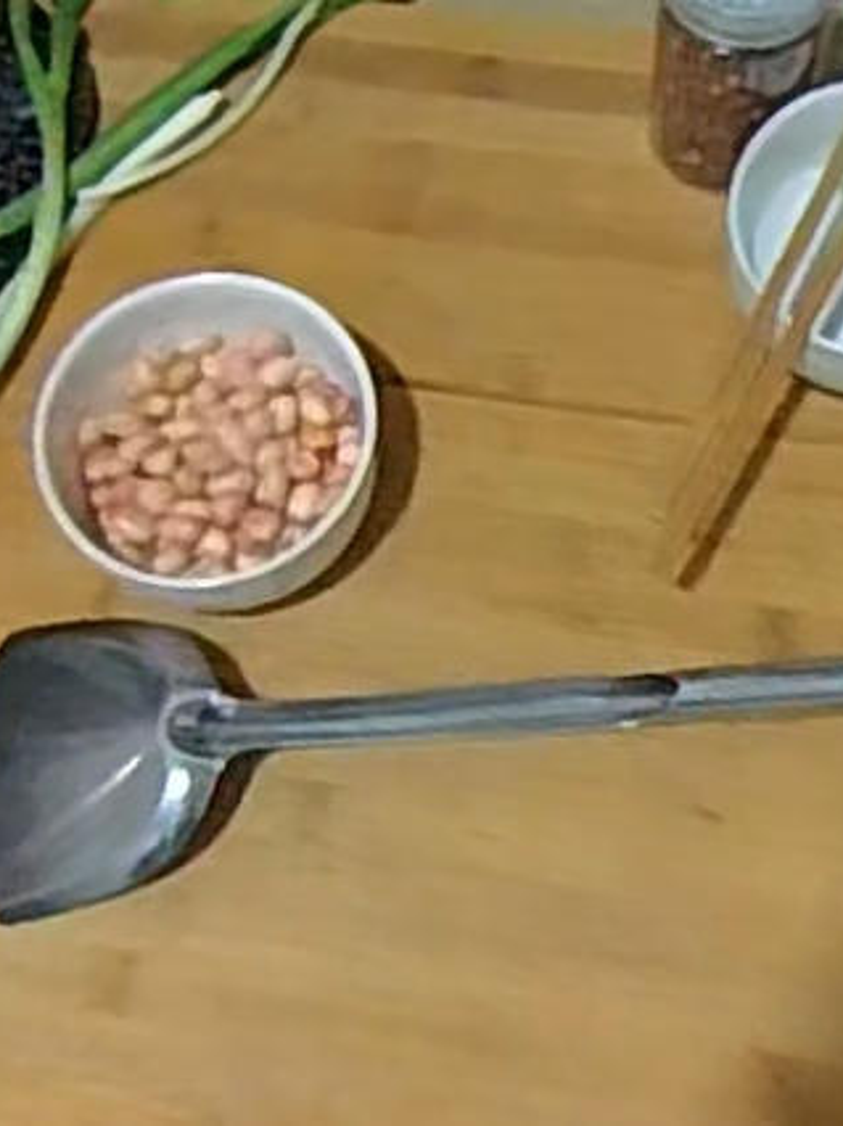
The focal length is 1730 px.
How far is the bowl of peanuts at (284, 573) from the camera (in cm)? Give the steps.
Endpoints: (30, 441), (379, 441)
Real span ≈ 11.3 cm
Apparent span = 379 - 30 = 349 px
Distance from the camera = focal length · real span / apparent span = 1730 · 11.3 / 349 = 56.0 cm
